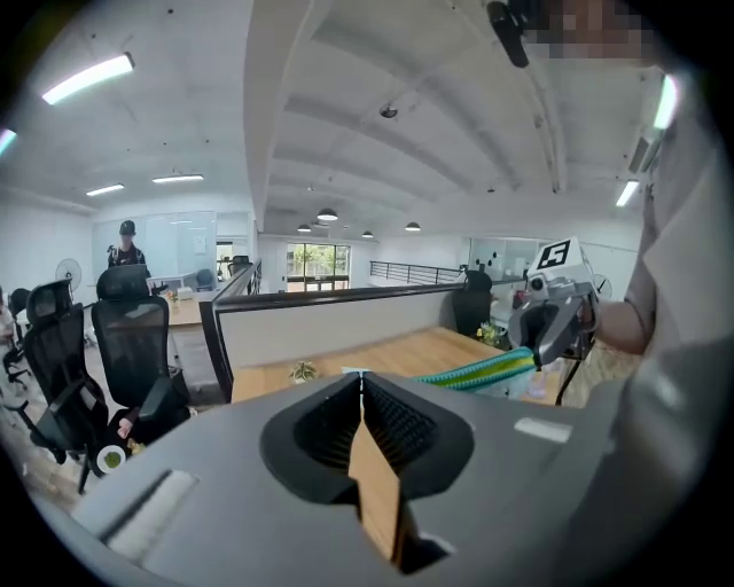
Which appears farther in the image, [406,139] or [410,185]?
[410,185]

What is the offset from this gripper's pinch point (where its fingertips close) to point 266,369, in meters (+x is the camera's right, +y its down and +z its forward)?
(-0.384, 0.260, 0.478)

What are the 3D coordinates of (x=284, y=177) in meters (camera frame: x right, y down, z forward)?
(-2.225, -3.223, 4.177)

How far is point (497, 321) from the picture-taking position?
1.325 m

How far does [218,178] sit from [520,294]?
21.773ft

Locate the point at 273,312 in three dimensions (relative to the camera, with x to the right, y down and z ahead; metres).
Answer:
(-0.342, 0.087, 0.615)

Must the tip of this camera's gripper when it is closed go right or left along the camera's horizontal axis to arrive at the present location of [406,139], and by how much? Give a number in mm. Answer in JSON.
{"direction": "right", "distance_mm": 895}

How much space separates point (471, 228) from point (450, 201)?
124.4 cm

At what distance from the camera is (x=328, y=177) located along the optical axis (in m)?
4.367

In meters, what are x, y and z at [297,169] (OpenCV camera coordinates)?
(-1.716, -3.177, 3.840)

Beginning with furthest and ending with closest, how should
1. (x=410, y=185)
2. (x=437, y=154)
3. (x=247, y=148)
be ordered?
(x=410, y=185) → (x=437, y=154) → (x=247, y=148)

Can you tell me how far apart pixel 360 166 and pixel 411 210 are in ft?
10.517

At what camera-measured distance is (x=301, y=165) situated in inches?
145.83

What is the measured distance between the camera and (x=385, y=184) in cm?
466.2

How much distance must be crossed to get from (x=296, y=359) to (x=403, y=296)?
2.103 ft

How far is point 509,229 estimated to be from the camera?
4115mm

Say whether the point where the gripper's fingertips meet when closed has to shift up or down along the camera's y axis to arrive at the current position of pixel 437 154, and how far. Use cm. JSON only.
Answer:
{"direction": "up", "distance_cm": 319.6}

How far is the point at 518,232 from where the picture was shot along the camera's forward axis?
389.7 centimetres

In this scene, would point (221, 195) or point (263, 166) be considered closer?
point (263, 166)

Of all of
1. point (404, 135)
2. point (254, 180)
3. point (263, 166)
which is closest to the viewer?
point (263, 166)

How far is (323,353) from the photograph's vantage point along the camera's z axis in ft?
2.478

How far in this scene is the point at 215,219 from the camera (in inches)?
141.84

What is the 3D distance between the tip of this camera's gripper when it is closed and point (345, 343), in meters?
0.734

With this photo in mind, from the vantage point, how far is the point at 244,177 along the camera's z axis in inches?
142.09

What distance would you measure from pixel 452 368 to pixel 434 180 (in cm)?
553.7

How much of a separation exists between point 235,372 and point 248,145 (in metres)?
1.715

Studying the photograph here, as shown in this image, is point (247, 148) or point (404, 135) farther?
point (404, 135)
